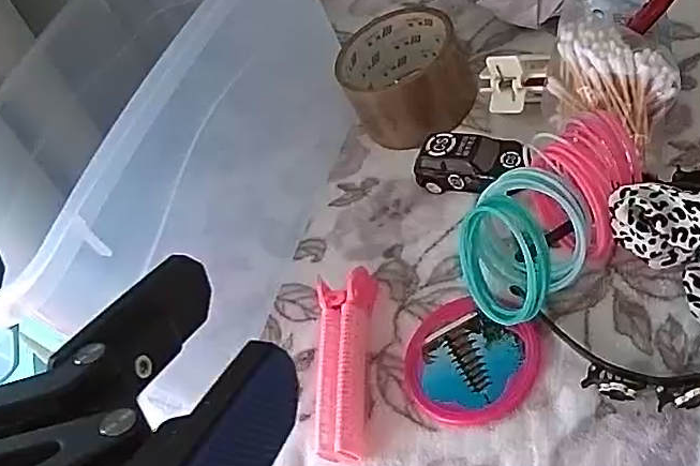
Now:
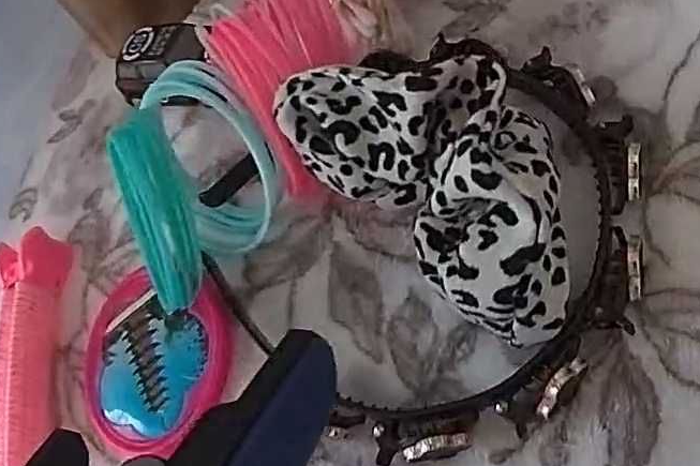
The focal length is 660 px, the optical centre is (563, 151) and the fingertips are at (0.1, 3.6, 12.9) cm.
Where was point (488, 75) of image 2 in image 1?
out of view
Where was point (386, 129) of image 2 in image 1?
[684, 220]
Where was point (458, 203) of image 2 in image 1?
out of view
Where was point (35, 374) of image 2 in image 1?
[358, 372]
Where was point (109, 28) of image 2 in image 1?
[396, 126]
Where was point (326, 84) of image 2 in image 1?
[647, 192]
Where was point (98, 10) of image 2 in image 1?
[389, 112]
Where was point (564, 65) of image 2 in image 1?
out of view
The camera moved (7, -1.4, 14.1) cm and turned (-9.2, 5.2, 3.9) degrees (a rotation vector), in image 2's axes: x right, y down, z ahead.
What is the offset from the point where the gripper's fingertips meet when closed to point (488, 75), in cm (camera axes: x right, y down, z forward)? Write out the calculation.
Match in image 1: out of view, so can't triangulate
Depth by eye ≈ 14.9 cm
Right of the camera = (x - centre x) × depth / focal length = (488 - 563) × 14.9 / 660 = -1.7 cm
Down from the camera = (y - centre y) × depth / focal length = (75 - 151) × 14.9 / 660 = -1.7 cm
Offset = (right, down, depth) - fingertips = (-1.7, -1.7, 14.9) - (0.1, 3.6, 12.9) = (-1.8, -5.3, 2.0) cm
Between the fingers? no
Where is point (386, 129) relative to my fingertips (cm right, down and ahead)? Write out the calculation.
Match in image 1: (684, 220)
Lens distortion: small
Corrected for the turn = (684, 220) rotated by (9.2, -5.2, -3.9) degrees = (623, 107)
Disparity in x = 623 - 386 = 237 px
Pixels from centre = 623 - 563 = 60 px
Depth = (focal length × move right - pixels from centre × move ahead) / disparity = (660 × 7 - 60 × 14.1) / 237 = (4620 - 846) / 237 = 3774 / 237 = 15.9 cm
Right of the camera ≈ -4.4 cm
Down from the camera ≈ -0.6 cm
Offset = (right, down, depth) - fingertips = (-4.4, -0.6, 15.9) - (0.1, 3.6, 12.9) = (-4.5, -4.2, 3.0) cm
Between the fingers? no
